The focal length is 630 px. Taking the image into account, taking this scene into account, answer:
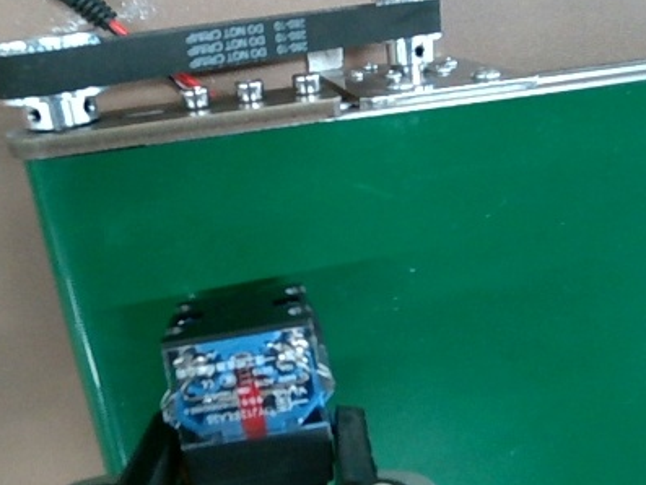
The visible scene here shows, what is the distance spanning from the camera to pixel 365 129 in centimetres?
15.9

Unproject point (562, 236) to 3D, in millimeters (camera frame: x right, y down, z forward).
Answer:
(68, -2, 183)

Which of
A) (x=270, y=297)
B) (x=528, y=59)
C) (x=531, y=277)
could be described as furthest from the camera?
(x=528, y=59)

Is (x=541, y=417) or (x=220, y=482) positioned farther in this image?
(x=541, y=417)

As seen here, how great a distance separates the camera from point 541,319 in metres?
0.192

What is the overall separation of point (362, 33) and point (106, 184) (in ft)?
0.268

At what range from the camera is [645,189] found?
183 millimetres

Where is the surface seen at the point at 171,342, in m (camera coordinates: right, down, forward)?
(-0.033, 0.022, 0.138)

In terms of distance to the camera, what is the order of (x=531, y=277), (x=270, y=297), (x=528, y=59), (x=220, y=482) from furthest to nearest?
1. (x=528, y=59)
2. (x=531, y=277)
3. (x=270, y=297)
4. (x=220, y=482)

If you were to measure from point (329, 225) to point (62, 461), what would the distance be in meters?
0.169

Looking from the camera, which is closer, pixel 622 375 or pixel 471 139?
pixel 471 139

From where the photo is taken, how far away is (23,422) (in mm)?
247

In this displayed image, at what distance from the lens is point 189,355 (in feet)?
0.452

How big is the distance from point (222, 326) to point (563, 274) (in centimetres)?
10.4

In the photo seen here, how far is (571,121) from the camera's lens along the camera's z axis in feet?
0.559

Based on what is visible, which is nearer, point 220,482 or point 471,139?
point 220,482

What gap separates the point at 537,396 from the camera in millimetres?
202

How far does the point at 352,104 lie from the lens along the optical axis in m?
0.163

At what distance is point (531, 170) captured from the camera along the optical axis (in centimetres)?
17.3

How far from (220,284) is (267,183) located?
30 millimetres

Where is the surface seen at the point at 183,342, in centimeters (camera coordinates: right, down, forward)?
(-3.1, 2.2, 13.8)

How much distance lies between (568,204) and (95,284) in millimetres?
131
